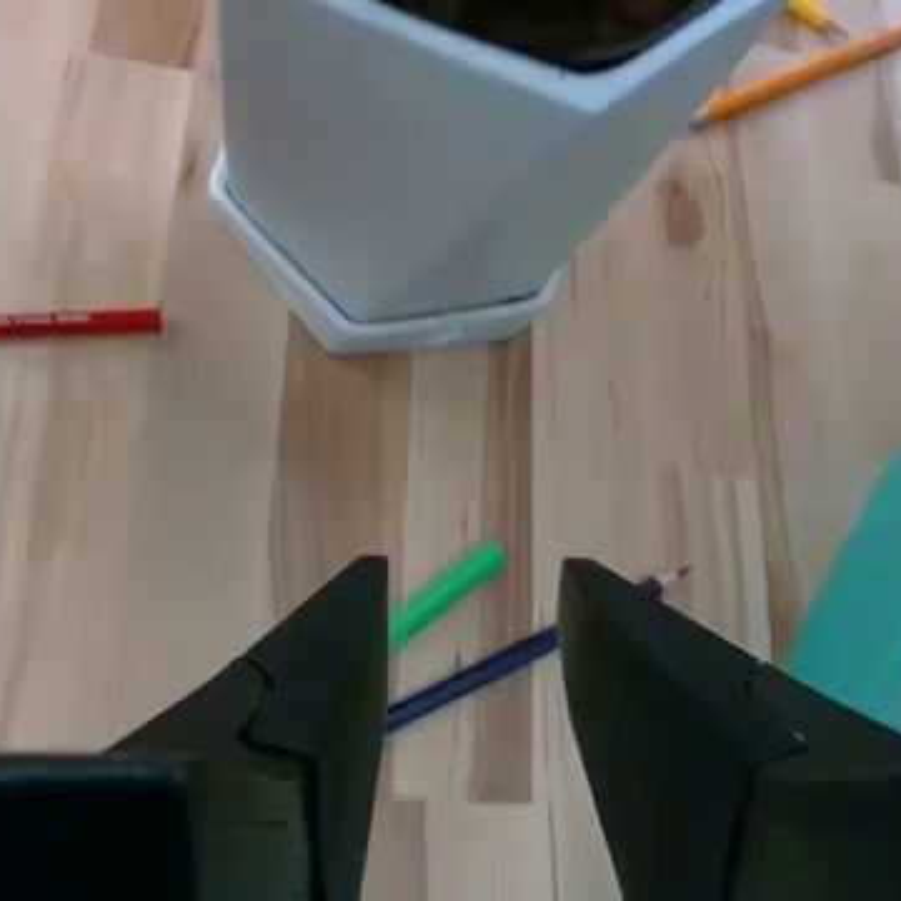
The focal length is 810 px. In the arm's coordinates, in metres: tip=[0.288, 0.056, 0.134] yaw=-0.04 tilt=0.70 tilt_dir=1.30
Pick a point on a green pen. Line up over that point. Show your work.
Green pen: at (484, 561)
Spot straight below the gripper: (356, 677)
Offset right in the image: about 0.040 m
Offset up in the image: about 0.036 m
Image right, in the arm's axes = (cos(yaw), sin(yaw)) = (cos(-0.04), sin(-0.04)) = (0.999, -0.040)
Image up, in the arm's axes = (-sin(yaw), cos(yaw)) = (0.040, 0.999)
Move = offset right * image right + offset up * image up = 0.040 * (0.999, -0.040) + 0.036 * (0.040, 0.999) = (0.041, 0.034) m
Target = tip + move = (0.288, 0.056) + (0.041, 0.034) = (0.329, 0.090) m
Distance to move = sqrt(0.041^2 + 0.034^2) = 0.053 m
Lined up before moving (within 0.02 m)? 0.053 >= 0.02, so no
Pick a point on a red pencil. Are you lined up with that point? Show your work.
Red pencil: at (66, 324)
Spot straight below the gripper: (356, 677)
Offset right in the image: about -0.097 m
Offset up in the image: about 0.107 m
Image right, in the arm's axes = (cos(yaw), sin(yaw)) = (cos(-0.04), sin(-0.04)) = (0.999, -0.040)
Image up, in the arm's axes = (-sin(yaw), cos(yaw)) = (0.040, 0.999)
Move = offset right * image right + offset up * image up = -0.097 * (0.999, -0.040) + 0.107 * (0.040, 0.999) = (-0.093, 0.111) m
Target = tip + move = (0.288, 0.056) + (-0.093, 0.111) = (0.195, 0.167) m
Distance to move = sqrt((-0.093)^2 + 0.111^2) = 0.145 m
Lined up (within 0.02 m)? 0.145 >= 0.02, so no
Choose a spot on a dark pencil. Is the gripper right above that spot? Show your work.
Dark pencil: at (484, 674)
Spot straight below the gripper: (356, 677)
Offset right in the image: about 0.040 m
Offset up in the image: about 0.001 m
Image right, in the arm's axes = (cos(yaw), sin(yaw)) = (cos(-0.04), sin(-0.04)) = (0.999, -0.040)
Image up, in the arm's axes = (-sin(yaw), cos(yaw)) = (0.040, 0.999)
Move = offset right * image right + offset up * image up = 0.040 * (0.999, -0.040) + 0.001 * (0.040, 0.999) = (0.040, -0.001) m
Target = tip + move = (0.288, 0.056) + (0.040, -0.001) = (0.328, 0.055) m
Distance to move = sqrt(0.040^2 + (-0.001)^2) = 0.040 m
Lined up (within 0.02 m)? 0.040 >= 0.02, so no
